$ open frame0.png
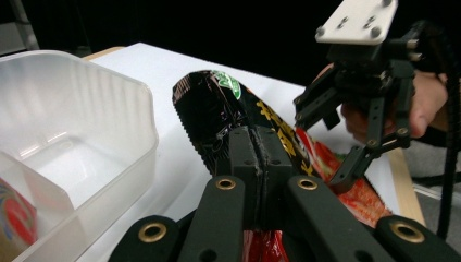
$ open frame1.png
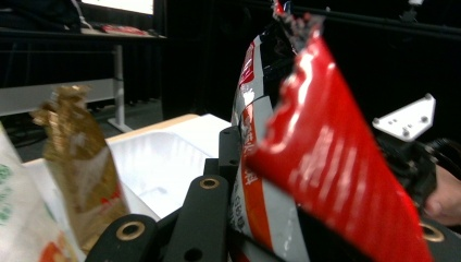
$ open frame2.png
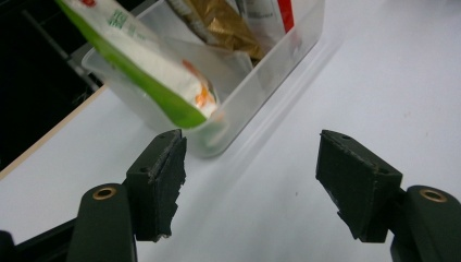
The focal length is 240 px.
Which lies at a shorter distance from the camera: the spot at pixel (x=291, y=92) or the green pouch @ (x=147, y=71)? The green pouch @ (x=147, y=71).
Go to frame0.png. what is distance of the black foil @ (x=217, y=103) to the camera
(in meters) 0.14 m.
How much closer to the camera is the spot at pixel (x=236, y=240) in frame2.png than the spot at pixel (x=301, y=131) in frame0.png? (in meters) 0.06 m.
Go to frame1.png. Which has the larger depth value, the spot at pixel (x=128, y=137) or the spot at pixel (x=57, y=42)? The spot at pixel (x=57, y=42).
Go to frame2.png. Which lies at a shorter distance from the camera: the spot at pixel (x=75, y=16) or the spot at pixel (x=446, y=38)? The spot at pixel (x=75, y=16).
